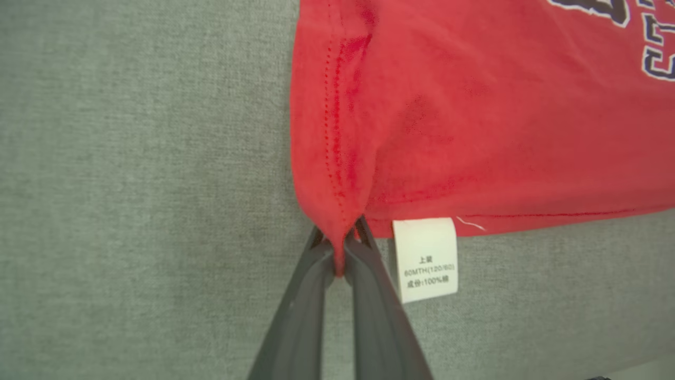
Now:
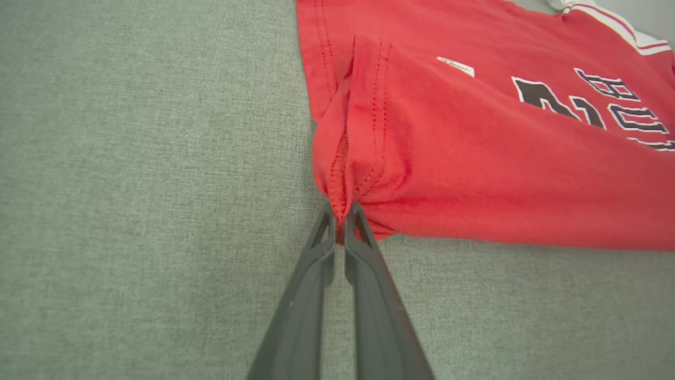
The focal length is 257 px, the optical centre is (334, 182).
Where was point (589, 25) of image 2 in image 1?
out of view
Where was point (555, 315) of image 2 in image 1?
[536, 285]
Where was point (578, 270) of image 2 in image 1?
[570, 236]
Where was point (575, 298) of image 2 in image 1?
[562, 266]
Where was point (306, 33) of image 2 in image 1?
out of view
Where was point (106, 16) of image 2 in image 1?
out of view
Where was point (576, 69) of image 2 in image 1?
out of view
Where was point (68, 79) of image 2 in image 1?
out of view
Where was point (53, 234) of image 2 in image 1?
out of view
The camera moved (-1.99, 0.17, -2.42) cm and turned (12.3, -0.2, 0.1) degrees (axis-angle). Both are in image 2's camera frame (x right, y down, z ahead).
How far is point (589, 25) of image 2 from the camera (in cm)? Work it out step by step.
Match in image 1: out of view, so can't triangulate
Depth by eye ~ 21.8 cm
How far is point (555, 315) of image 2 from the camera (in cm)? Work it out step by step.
Match in image 1: (536, 285)
Lens distortion: too large to triangulate
Depth by eye ~ 12.4 cm
